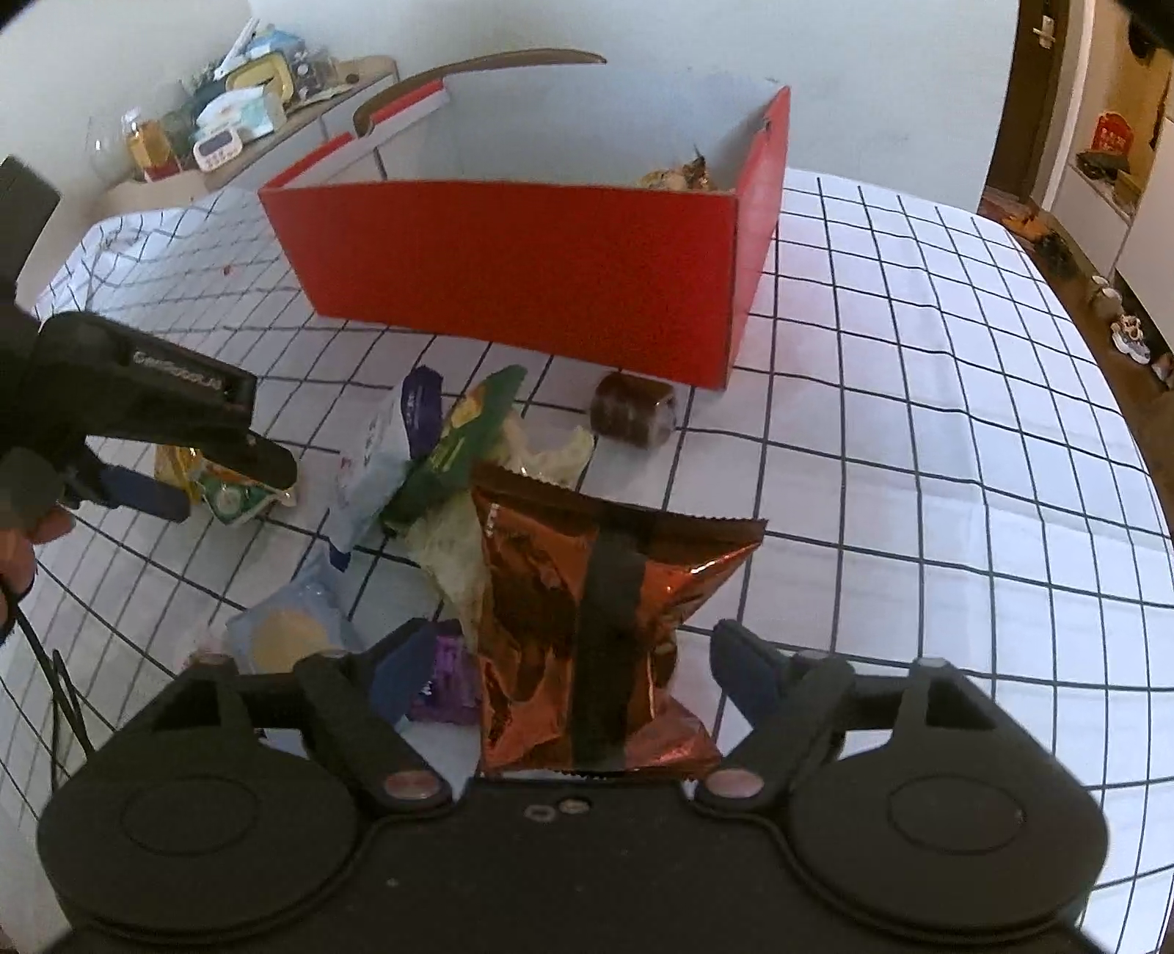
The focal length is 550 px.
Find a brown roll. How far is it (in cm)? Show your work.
Position in the image: (632, 408)
Edge pixels: (625, 443), (642, 376)
Size in the image = √((642 - 625)² + (443 - 376)²) = 69 px
Real size ≈ 3.0 cm
Depth = focal length · real size / size in the image = 550 · 3.0 / 69 = 23.9 cm
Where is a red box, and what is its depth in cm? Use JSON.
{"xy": [529, 272], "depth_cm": 23.3}
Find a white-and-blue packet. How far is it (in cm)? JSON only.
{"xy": [382, 456], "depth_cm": 19.6}
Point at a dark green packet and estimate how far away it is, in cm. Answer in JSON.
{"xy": [463, 441], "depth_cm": 17.8}
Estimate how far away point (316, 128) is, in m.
0.713
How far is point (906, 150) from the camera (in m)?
0.787
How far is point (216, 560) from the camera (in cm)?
23.5
